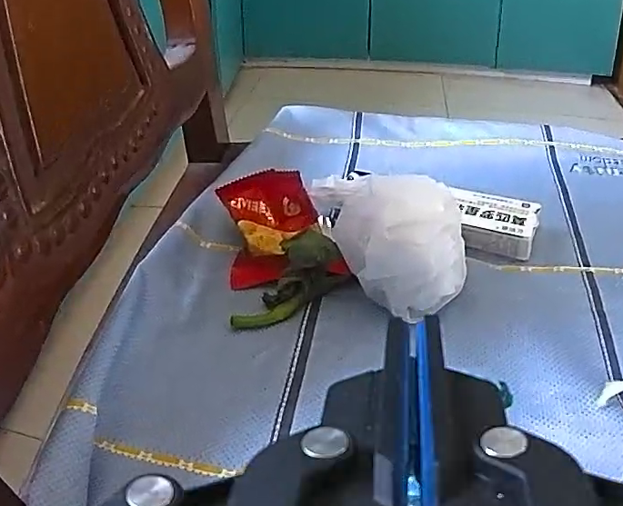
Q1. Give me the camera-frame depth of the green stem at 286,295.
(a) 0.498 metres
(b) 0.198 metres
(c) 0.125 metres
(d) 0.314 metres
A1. d

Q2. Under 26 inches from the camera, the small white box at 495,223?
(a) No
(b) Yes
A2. b

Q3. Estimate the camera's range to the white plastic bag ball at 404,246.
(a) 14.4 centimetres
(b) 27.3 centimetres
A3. b

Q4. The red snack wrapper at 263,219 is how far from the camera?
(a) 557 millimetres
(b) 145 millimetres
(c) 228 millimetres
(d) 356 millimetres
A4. d

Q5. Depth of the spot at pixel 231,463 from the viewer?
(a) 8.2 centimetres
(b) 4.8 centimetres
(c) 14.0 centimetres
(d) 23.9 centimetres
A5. d

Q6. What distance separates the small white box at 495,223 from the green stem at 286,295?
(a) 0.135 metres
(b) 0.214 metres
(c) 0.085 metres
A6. a

